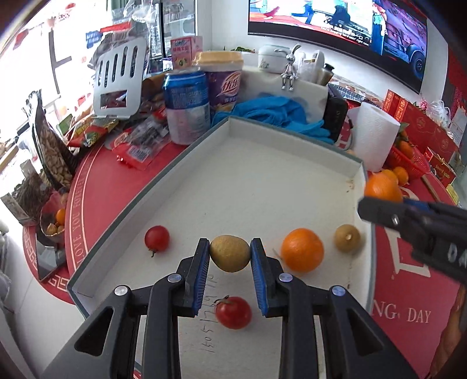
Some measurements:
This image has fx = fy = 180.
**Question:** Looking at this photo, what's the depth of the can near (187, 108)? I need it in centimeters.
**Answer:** About 20.4 cm

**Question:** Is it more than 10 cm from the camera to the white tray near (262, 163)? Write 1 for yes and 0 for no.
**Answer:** 1

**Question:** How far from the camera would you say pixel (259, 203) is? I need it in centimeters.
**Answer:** About 18.0 cm

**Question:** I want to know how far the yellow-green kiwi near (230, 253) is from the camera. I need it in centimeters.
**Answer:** About 10.4 cm

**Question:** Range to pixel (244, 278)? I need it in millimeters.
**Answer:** About 130 mm

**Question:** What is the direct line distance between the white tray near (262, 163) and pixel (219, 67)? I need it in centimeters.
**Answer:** About 14.9 cm

